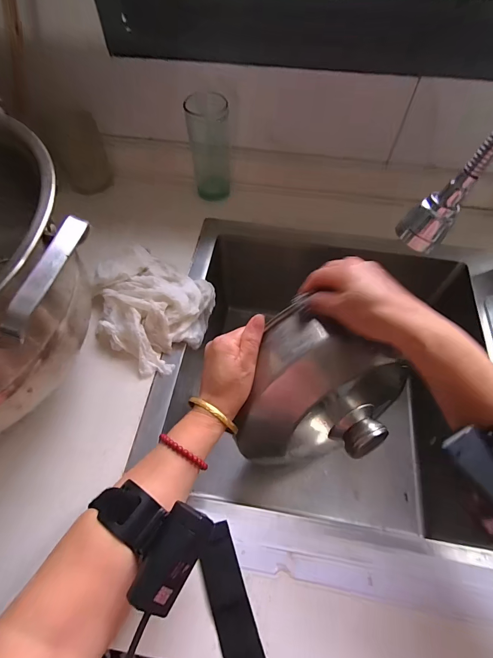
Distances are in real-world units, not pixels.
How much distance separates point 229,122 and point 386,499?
2.009ft

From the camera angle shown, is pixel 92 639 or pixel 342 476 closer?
pixel 92 639

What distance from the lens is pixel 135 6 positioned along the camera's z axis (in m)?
0.40

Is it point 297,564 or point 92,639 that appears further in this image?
point 297,564

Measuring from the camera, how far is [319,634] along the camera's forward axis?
27.3 centimetres

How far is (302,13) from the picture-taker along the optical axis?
15.48 inches

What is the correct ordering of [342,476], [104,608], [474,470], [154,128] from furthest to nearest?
[154,128], [342,476], [104,608], [474,470]

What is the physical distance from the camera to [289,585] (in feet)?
0.94

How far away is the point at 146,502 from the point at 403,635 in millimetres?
236

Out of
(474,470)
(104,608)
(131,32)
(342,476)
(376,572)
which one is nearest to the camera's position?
(474,470)

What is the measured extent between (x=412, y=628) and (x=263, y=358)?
0.26 m

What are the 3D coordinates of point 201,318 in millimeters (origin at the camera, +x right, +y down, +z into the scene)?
(-60, -14, 443)

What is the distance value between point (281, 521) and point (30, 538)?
236 millimetres

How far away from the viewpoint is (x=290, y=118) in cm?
50.9

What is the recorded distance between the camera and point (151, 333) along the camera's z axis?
391 millimetres

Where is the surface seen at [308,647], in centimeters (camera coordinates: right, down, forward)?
(5.0, 25.9, 26.9)

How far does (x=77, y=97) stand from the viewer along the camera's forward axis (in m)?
0.53

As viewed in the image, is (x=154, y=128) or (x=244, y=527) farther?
(x=154, y=128)

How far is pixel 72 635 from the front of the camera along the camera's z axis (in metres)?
0.22

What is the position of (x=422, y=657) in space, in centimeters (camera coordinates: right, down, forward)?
(14.0, 26.1, 26.2)

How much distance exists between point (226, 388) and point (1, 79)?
1.776 ft

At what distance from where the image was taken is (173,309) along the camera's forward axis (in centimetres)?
39.9

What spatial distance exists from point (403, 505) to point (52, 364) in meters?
0.51
